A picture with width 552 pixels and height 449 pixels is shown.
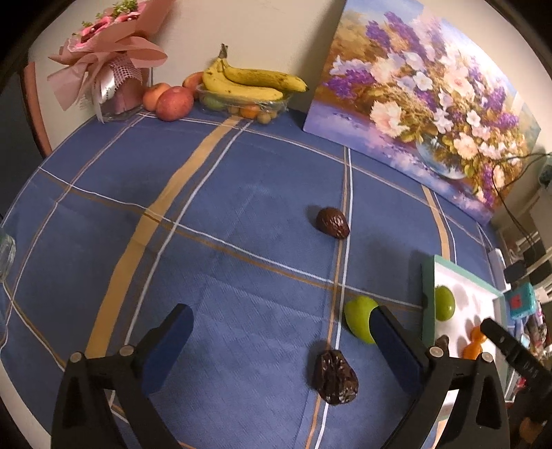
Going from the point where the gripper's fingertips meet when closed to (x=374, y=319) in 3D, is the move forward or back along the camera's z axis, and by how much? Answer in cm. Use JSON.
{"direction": "back", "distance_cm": 3.2}

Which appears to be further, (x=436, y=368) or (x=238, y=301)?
(x=238, y=301)

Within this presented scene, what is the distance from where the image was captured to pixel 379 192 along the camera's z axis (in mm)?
318

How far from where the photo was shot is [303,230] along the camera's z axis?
24.8 centimetres

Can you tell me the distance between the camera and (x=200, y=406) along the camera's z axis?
0.436ft

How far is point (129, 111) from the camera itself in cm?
30.8

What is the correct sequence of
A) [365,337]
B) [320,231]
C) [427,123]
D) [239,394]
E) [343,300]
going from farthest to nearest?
[427,123], [320,231], [343,300], [365,337], [239,394]

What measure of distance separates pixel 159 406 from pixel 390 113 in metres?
0.533

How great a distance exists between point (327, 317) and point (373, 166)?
0.302m

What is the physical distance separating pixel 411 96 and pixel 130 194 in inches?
19.32

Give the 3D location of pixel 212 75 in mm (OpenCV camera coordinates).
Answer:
(-128, -321, 296)

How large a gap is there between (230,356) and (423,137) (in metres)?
0.483

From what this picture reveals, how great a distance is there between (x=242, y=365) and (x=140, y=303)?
11.2 centimetres

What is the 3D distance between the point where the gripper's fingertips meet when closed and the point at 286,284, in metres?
0.080

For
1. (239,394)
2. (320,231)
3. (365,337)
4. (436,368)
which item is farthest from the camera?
(320,231)

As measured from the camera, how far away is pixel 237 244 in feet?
0.723

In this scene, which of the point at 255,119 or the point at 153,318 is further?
the point at 255,119

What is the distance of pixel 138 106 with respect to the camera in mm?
321

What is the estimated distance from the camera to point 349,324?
18.6 centimetres

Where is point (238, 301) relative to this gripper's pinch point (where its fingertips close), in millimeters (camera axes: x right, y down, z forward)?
(-38, 20, 61)

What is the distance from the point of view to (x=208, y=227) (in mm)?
222

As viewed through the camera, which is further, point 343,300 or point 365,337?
point 343,300

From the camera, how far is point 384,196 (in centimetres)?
31.6

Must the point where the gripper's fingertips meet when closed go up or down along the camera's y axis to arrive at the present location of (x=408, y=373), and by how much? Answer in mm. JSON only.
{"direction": "down", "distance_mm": 17}

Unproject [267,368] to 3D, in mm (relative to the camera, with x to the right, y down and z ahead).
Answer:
(-10, 111, 165)

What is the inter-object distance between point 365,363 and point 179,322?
0.615 feet

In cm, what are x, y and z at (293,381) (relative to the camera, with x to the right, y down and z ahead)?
(1.3, 12.5, 16.2)
